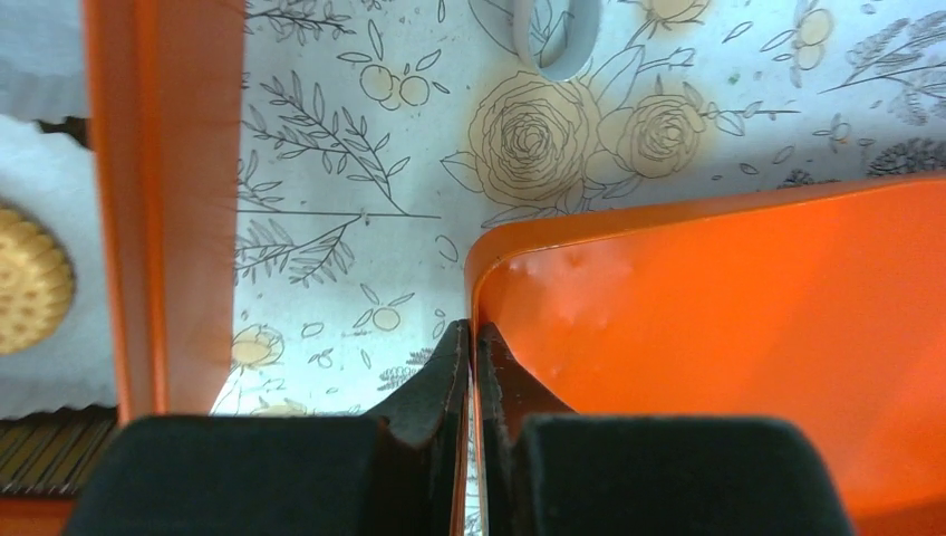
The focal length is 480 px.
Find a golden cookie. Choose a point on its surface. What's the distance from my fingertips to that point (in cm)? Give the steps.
Where the fingertips would meet: at (475, 333), depth ~ 14.9 cm
Golden cookie: at (34, 267), depth ~ 12.8 cm
Forward = object depth - fingertip depth = 12.8 - 14.9 = -2.1 cm
Right of the fingertips ~ -11.8 cm
Down from the fingertips ~ -2.0 cm
Straight-line distance = sqrt(forward**2 + right**2 + down**2) = sqrt((-2.1)**2 + (-11.8)**2 + (-2.0)**2) = 12.2 cm
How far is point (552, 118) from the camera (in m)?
0.144
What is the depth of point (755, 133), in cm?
15.4
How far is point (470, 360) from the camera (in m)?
0.118
